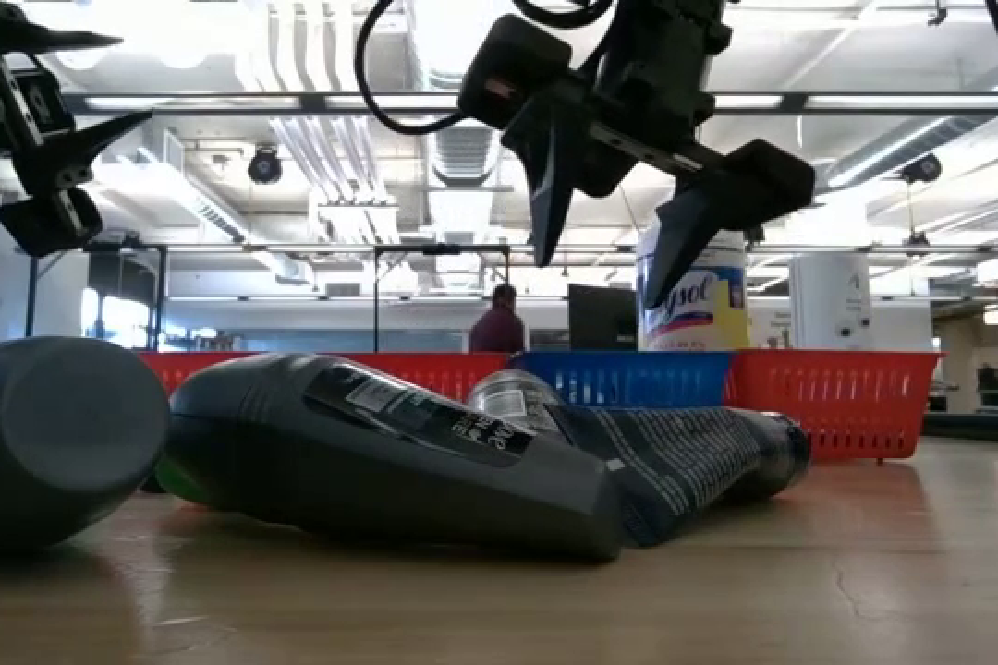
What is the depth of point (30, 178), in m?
0.39
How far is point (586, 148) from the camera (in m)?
0.36
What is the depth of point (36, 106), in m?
0.44
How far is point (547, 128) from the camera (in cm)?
29.7
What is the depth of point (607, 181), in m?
0.38
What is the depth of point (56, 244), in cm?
40.0
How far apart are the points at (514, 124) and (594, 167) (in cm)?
9.2
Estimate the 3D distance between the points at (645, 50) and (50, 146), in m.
0.36
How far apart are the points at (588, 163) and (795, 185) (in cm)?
11.6
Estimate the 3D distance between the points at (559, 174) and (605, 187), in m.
0.12
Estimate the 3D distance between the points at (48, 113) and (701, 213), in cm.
46.0
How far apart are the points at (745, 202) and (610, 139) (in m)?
0.07
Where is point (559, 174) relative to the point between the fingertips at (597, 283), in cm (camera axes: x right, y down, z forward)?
-2.3, -4.9, -2.1
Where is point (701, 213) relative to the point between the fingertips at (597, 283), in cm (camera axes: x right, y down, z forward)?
5.0, -3.5, -0.4
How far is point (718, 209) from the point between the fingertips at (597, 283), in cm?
6.9
